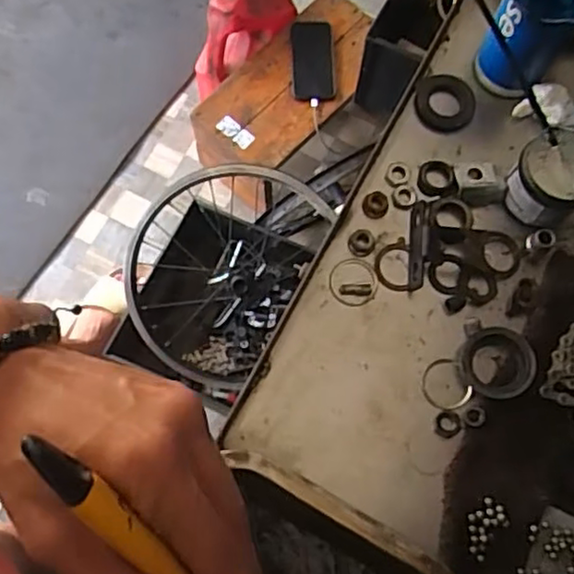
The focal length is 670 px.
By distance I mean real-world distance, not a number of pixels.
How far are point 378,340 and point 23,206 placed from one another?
45.71 inches

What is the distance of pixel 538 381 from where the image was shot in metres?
0.443

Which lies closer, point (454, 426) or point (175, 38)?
point (454, 426)

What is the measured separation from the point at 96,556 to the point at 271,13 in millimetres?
1221

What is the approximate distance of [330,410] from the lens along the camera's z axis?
445 millimetres

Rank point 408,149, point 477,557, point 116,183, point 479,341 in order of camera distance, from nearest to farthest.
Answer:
point 477,557, point 479,341, point 408,149, point 116,183

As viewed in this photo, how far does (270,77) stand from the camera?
4.248ft

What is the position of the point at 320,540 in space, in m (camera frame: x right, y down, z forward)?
(0.021, 0.155, 0.411)

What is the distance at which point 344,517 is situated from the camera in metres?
0.391

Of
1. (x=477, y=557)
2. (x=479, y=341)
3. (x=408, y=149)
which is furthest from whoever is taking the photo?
(x=408, y=149)

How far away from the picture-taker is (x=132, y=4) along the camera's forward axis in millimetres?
1630

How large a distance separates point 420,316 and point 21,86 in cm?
132.6

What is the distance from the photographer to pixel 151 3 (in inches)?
63.66

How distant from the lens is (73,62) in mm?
1552

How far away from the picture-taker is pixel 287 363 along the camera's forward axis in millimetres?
451

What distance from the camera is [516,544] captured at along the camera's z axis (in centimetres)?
41.7

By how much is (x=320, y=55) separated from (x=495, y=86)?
841 millimetres

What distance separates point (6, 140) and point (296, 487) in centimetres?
129.7

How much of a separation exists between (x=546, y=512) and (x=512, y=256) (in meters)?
0.174

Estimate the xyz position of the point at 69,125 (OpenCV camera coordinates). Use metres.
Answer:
(-0.480, -0.356, 1.480)

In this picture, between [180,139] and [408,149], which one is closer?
[408,149]

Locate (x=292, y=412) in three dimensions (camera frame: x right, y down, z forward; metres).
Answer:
(0.004, 0.083, 0.443)

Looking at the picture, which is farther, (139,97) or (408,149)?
(139,97)
